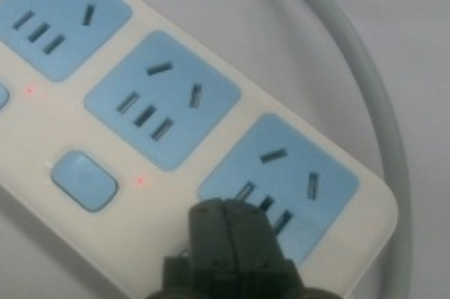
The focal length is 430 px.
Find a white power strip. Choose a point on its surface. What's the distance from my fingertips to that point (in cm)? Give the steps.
Where the fingertips would meet: at (218, 231), depth ≈ 11.2 cm
White power strip: at (94, 139), depth ≈ 11.9 cm
Ahead = object depth − fingertip depth = 11.9 − 11.2 = 0.7 cm
Right of the fingertips ≈ -3.4 cm
Down from the fingertips ≈ -2.5 cm
Total distance = √(ahead² + right² + down²) = √(0.7² + (-3.4)² + (-2.5)²) = 4.3 cm
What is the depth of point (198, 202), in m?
0.116
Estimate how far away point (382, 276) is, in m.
0.140
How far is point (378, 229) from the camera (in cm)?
11.6
